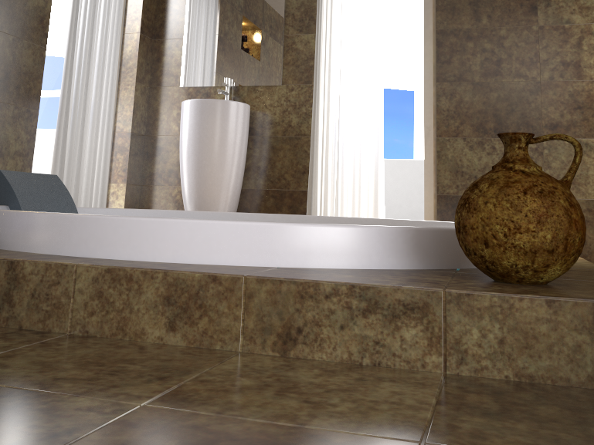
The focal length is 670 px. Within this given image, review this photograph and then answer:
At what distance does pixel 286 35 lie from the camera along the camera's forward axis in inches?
178

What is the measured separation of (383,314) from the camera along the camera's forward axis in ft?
3.70

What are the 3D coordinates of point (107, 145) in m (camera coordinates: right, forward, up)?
(-1.20, 4.25, 0.49)

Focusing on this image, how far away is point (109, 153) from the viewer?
4.27 metres

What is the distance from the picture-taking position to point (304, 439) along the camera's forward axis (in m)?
0.78

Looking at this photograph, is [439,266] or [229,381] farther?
[439,266]

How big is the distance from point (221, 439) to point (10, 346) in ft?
1.82

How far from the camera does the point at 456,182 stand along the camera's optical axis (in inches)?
166

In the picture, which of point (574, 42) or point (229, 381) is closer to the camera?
point (229, 381)

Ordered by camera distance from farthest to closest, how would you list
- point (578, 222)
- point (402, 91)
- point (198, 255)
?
point (402, 91), point (198, 255), point (578, 222)

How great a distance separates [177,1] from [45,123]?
1.28m

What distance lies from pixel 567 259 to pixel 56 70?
428 centimetres

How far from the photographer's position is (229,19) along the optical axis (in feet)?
15.2

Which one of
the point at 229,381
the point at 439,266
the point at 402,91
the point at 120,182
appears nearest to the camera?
the point at 229,381

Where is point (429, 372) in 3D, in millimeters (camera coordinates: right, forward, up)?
(205, 1111, -223)

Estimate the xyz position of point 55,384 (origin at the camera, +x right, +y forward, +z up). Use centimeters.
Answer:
(-32, 95, -21)

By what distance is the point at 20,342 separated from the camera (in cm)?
120

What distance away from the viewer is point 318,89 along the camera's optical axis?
4403 millimetres

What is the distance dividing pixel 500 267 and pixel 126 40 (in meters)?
4.02

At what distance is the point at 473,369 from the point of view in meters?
1.09

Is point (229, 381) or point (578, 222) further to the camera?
point (578, 222)

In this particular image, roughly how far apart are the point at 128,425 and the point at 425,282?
0.58 m

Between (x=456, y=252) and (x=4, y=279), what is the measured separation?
927 millimetres
